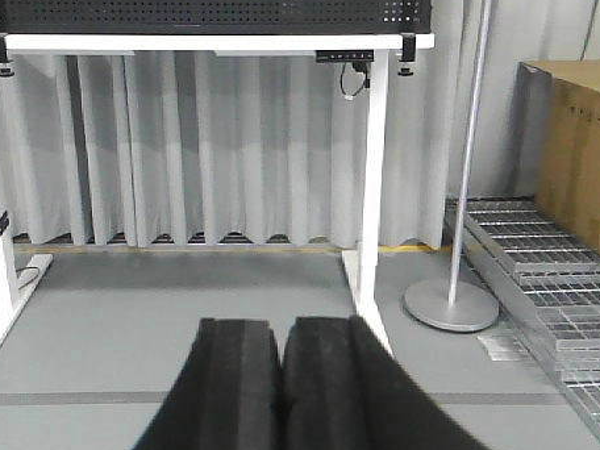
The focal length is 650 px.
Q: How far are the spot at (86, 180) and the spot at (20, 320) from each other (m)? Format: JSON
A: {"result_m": 0.54}
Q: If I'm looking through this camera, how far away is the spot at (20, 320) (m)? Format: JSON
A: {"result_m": 1.89}
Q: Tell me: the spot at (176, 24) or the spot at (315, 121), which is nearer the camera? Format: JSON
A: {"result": "spot at (176, 24)"}
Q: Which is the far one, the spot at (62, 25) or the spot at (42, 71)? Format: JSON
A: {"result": "spot at (42, 71)"}
